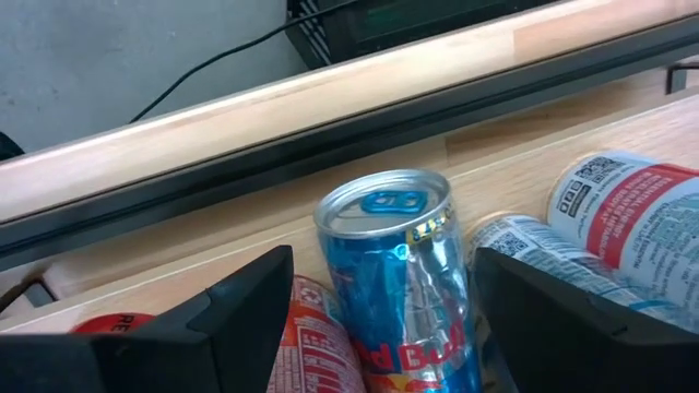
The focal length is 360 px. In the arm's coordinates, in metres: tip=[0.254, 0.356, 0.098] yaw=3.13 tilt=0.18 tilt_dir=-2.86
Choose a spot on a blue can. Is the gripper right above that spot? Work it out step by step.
Blue can: at (399, 285)
Where the gripper would land: (380, 252)
Offset right in the image ≈ 0.007 m
Offset up in the image ≈ -0.012 m
Image right, in the arm's axes = (cos(yaw), sin(yaw)) = (cos(3.13), sin(3.13)) = (-1.000, 0.012)
Image up, in the arm's axes = (-sin(yaw), cos(yaw)) = (-0.012, -1.000)
Move = offset right × image right + offset up × image up = 0.007 × (-1.000, 0.012) + (-0.012) × (-0.012, -1.000) = (-0.007, 0.012) m
New position = tip + move = (0.254, 0.356) + (-0.007, 0.012) = (0.247, 0.368) m
Length of the move = √((-0.007)² + 0.012²) = 0.014 m
Lined up (within 0.02 m)? 0.014 < 0.02, so yes
